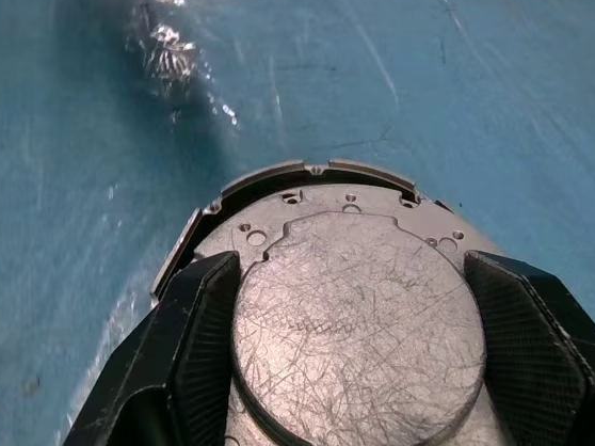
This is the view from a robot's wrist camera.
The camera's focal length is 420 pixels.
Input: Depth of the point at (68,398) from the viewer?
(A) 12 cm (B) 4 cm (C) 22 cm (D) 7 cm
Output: A
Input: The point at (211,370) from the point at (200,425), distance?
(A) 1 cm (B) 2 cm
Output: A
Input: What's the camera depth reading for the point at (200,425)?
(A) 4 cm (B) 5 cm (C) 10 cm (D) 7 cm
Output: D
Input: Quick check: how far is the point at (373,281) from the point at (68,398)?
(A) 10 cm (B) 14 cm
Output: A
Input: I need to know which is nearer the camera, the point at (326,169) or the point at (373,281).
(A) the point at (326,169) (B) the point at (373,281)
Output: B
